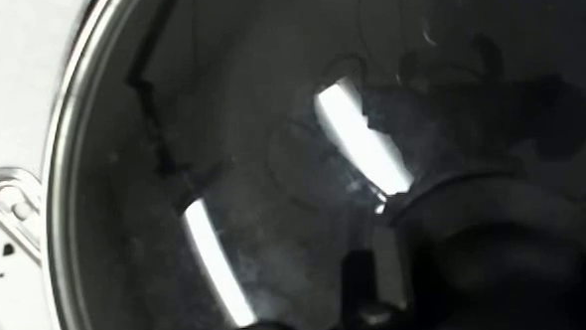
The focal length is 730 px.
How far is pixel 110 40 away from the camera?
0.213m

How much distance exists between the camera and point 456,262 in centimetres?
15.3

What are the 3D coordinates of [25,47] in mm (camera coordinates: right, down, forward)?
(-113, -50, 327)

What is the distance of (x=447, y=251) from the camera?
15.5cm

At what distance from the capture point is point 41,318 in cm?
37.2

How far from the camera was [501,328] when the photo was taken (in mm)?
150

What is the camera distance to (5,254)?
362 mm

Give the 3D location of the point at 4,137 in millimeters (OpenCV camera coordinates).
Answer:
(-128, -12, 342)

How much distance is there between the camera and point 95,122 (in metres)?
0.220

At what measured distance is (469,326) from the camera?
151 millimetres

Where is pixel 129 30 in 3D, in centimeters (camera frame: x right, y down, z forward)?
(-4.6, -3.8, 21.4)

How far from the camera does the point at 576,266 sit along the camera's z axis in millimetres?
150
